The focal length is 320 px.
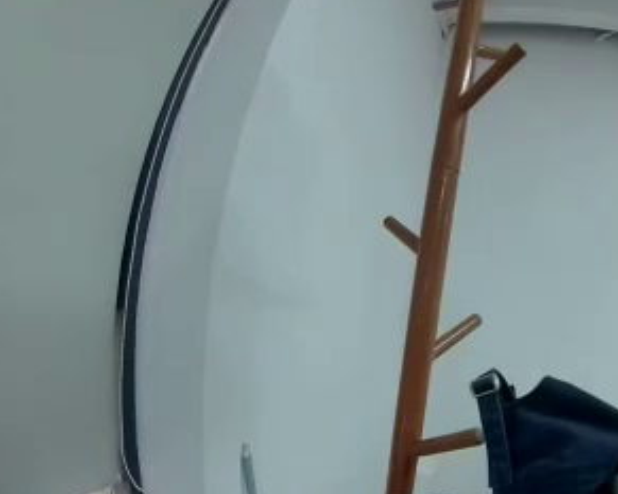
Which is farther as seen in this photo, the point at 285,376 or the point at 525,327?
the point at 525,327

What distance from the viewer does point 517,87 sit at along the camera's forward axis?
1.215 meters

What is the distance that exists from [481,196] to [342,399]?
0.952 meters

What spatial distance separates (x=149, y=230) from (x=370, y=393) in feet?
2.587

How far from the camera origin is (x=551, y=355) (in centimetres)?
90.7

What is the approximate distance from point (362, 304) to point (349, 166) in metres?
0.385

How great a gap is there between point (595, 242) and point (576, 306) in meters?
0.266

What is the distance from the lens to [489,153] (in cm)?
121.5

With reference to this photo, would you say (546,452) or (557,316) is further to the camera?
(557,316)

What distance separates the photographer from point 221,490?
0.508 m

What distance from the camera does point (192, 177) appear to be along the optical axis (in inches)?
24.33

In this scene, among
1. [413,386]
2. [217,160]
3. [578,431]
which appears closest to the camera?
[578,431]

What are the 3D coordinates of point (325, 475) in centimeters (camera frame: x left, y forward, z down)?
(-0.7, 77.1, 63.6)

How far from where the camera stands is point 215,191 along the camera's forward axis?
0.570 metres

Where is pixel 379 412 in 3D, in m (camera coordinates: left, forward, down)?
(-0.225, 1.025, 0.585)

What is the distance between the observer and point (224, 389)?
544mm

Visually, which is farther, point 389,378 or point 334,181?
point 389,378

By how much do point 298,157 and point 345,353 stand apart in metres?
0.517

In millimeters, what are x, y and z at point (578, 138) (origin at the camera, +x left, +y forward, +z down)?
(-1013, 1027, -526)

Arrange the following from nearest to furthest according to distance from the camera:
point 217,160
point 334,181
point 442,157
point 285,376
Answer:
point 442,157, point 217,160, point 285,376, point 334,181

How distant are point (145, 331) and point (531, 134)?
144.7cm

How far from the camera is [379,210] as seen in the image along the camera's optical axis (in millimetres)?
999

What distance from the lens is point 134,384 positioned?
629 millimetres
